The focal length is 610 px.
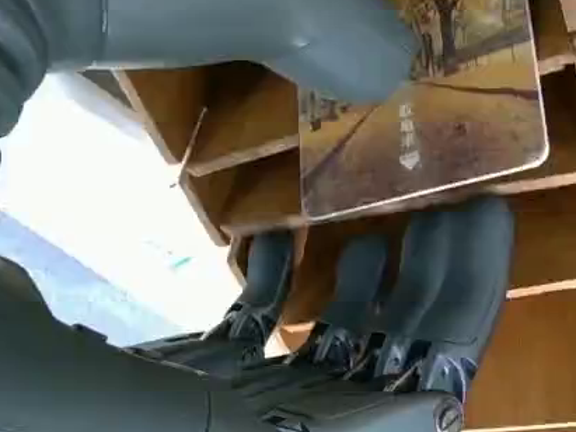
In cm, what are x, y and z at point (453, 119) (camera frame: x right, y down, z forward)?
(3.2, -1.9, 11.6)

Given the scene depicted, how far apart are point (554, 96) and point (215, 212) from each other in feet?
0.304

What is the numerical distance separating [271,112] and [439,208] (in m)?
0.049

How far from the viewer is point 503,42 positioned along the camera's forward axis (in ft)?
0.367

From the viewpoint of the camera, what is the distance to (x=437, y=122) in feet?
0.385

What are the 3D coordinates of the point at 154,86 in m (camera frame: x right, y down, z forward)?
(-0.031, -0.031, 0.156)

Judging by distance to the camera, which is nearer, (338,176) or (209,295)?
(338,176)

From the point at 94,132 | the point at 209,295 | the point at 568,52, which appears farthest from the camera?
the point at 209,295

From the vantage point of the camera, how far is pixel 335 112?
13.4 cm

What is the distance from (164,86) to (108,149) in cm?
11.2

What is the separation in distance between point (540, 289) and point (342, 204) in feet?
0.172

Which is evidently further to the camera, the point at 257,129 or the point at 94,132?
the point at 94,132

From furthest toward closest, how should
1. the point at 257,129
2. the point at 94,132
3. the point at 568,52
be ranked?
the point at 94,132 → the point at 257,129 → the point at 568,52

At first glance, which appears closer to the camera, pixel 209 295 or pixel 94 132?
pixel 94 132

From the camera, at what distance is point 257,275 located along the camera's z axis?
0.166 m

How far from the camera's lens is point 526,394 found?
168mm

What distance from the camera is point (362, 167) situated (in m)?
0.127

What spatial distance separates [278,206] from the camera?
0.165 metres

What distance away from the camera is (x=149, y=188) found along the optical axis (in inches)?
10.89

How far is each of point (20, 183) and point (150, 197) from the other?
0.066 m

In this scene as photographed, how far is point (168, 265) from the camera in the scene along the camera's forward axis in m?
0.327

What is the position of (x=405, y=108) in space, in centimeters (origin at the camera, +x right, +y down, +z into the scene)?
(2.4, -2.2, 12.3)

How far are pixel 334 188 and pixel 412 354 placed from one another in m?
0.039
